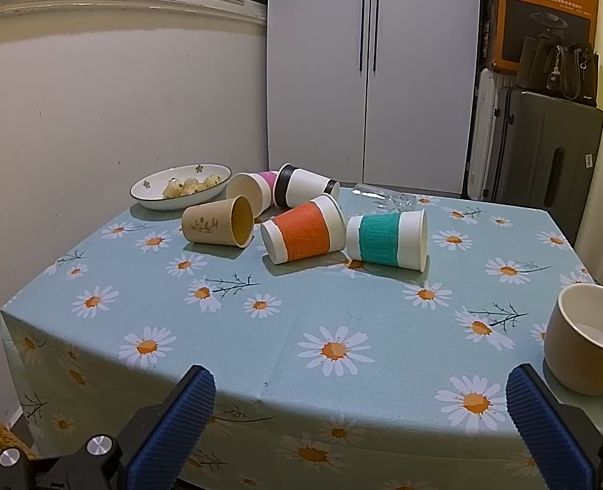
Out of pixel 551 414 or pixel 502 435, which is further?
pixel 502 435

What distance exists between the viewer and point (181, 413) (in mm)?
90

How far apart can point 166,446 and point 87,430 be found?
486 millimetres

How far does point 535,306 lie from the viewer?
355 mm

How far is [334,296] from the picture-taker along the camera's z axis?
40.0cm

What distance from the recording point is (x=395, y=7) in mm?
1405

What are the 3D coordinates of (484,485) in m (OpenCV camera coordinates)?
(0.154, 0.211, 0.241)

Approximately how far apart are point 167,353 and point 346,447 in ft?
0.615

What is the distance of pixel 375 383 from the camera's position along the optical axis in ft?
0.938

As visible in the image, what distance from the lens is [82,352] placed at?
336mm

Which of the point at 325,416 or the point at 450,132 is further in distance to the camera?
the point at 450,132

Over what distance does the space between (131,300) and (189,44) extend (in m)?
1.106

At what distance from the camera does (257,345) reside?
0.337 m

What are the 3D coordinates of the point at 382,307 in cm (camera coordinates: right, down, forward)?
(8.5, 6.6, 37.7)

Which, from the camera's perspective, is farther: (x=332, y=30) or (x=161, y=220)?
(x=332, y=30)

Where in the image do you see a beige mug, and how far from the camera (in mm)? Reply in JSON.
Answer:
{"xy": [599, 347], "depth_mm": 200}

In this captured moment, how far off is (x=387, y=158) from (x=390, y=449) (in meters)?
1.658

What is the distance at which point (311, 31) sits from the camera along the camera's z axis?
1.574m
